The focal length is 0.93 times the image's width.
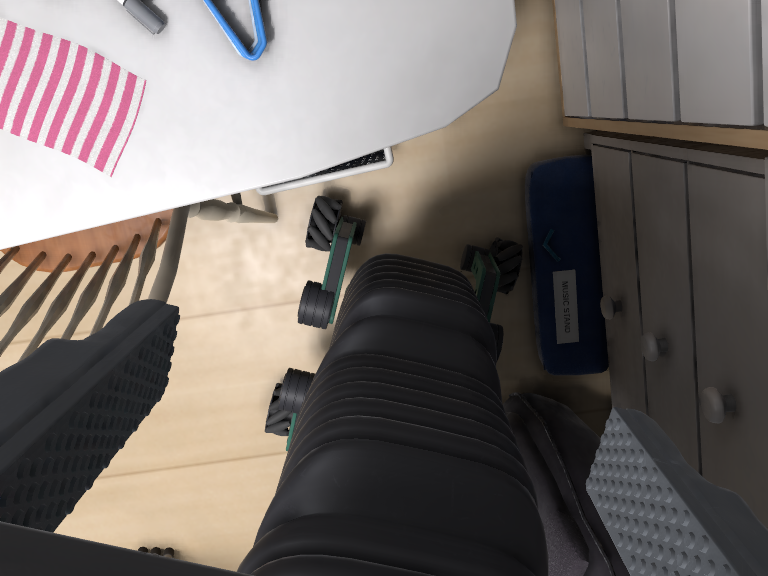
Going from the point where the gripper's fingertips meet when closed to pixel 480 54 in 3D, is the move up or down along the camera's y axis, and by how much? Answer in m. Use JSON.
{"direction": "up", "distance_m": 0.310}

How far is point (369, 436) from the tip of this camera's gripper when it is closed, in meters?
0.587

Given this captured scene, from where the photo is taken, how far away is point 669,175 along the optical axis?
1099 millimetres

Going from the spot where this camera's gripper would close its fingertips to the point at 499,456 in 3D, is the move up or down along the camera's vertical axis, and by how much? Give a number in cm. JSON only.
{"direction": "down", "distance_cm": 15.2}

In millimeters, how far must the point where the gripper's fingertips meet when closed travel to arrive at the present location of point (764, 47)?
697

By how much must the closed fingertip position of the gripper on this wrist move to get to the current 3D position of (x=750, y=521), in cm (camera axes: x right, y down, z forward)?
(6.8, 1.6, -4.8)

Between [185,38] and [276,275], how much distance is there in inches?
34.06

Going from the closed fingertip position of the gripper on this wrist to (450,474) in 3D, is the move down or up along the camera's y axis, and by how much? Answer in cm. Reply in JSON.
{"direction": "down", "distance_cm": 16.2}

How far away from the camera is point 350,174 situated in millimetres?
1259

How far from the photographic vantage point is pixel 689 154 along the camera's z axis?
1017 millimetres

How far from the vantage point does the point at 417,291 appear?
1.093 m

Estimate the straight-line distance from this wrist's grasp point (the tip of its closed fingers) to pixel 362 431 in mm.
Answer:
588

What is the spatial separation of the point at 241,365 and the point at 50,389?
5.451 ft

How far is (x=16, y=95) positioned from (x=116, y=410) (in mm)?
885

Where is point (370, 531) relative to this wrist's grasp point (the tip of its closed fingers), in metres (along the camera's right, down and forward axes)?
(-0.014, 0.208, 0.515)

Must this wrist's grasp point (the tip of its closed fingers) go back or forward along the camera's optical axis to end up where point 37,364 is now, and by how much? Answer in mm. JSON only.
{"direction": "back", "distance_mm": 55}

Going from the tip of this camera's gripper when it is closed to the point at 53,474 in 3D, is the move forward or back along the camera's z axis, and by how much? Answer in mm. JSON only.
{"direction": "back", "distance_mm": 68}

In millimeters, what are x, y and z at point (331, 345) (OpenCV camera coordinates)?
(-79, 86, 1079)

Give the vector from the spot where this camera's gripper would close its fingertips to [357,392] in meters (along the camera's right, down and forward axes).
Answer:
(-0.033, 0.096, 0.676)

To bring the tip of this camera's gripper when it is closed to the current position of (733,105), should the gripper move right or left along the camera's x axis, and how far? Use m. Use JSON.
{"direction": "right", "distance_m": 0.382}
